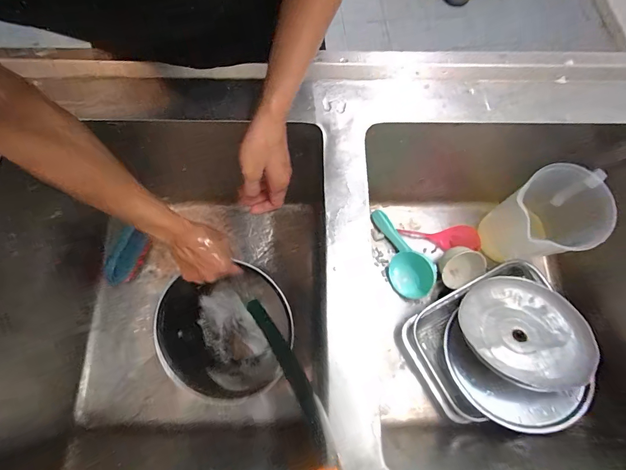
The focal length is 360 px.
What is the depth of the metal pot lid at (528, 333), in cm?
66.4
